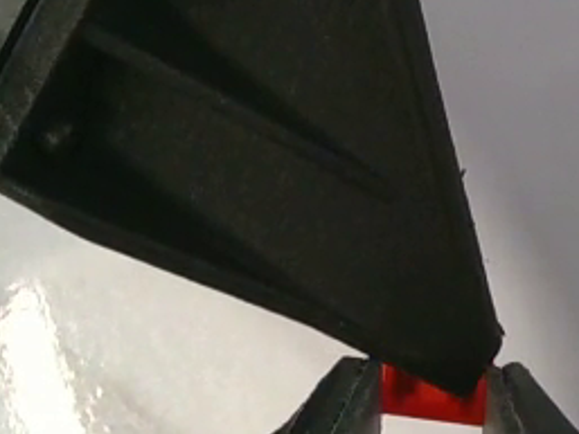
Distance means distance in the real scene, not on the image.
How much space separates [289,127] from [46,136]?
3.1 cm

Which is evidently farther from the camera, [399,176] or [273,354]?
[273,354]

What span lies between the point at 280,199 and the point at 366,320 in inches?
0.88

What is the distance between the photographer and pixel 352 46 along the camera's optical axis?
122mm

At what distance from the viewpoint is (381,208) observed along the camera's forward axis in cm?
12.8

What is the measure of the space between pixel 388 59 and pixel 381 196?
0.019m

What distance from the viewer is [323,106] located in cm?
12.4

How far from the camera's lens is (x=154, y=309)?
0.258 m

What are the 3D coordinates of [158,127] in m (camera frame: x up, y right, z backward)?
(0.012, -0.017, -0.125)

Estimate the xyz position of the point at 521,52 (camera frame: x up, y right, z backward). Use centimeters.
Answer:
(4.9, 6.8, -25.7)

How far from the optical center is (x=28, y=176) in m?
0.118

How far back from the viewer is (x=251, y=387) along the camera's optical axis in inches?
9.72

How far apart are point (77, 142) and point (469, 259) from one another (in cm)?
5.7

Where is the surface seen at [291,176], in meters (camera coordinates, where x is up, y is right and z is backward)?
(0.006, 0.001, -0.127)

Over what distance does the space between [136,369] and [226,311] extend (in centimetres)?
2.9

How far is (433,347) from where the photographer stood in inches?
5.28

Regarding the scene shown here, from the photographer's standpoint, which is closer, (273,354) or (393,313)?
(393,313)

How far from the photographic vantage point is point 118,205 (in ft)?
0.405

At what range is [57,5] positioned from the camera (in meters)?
0.113

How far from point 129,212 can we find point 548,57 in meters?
0.170

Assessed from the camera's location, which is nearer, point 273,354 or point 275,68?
point 275,68
